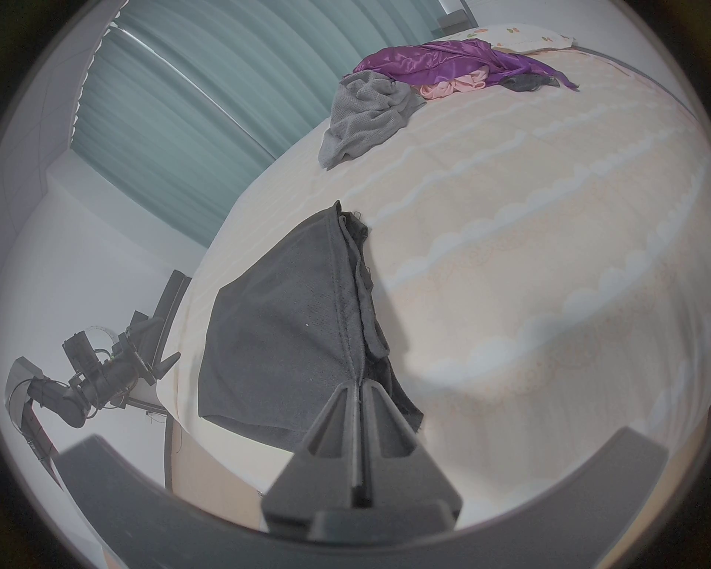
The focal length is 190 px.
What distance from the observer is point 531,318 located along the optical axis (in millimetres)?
77

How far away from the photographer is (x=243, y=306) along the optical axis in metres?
0.20

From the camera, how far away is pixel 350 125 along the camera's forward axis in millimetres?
245

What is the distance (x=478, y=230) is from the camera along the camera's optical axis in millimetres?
118

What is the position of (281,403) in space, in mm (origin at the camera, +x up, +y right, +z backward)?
(-87, -54, -121)

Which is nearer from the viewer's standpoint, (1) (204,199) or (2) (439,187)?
(2) (439,187)

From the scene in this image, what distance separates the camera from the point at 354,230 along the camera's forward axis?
176 mm

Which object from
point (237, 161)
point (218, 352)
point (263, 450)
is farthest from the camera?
point (237, 161)

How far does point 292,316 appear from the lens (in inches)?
5.59

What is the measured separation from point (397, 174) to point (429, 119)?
15.8cm

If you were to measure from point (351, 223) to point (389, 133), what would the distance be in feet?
0.70

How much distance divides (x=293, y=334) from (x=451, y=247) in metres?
0.13

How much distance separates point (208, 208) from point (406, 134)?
2.27 metres

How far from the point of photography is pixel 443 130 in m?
0.20

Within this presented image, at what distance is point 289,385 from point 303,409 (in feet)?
0.07

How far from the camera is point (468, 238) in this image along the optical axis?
0.12m

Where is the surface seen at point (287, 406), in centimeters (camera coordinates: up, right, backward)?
(-8.6, -4.7, -11.7)

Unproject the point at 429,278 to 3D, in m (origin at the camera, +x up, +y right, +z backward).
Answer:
(0.005, 0.050, -0.125)

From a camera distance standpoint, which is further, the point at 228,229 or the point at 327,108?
the point at 327,108

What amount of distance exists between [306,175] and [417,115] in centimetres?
27.6

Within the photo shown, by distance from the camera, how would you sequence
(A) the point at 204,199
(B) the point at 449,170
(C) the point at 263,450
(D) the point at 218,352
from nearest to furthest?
1. (C) the point at 263,450
2. (B) the point at 449,170
3. (D) the point at 218,352
4. (A) the point at 204,199

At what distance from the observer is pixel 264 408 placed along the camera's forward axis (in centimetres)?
12.8
